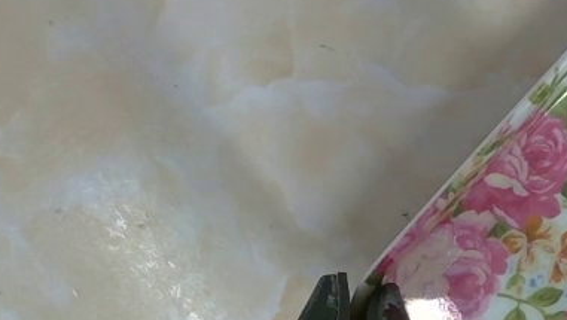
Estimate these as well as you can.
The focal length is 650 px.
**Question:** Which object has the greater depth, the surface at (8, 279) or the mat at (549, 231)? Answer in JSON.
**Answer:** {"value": "surface at (8, 279)"}

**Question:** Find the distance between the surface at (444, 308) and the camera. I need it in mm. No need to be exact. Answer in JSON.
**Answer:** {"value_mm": 152}

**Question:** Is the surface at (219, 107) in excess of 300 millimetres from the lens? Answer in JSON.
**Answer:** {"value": false}

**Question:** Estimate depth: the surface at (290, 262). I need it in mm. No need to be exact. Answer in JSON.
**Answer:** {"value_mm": 159}

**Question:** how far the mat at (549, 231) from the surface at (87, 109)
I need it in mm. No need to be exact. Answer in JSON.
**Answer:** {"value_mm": 110}

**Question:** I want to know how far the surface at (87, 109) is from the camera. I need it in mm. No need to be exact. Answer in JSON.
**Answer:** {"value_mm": 152}

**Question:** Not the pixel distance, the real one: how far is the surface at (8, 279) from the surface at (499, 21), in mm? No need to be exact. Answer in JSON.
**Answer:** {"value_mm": 133}

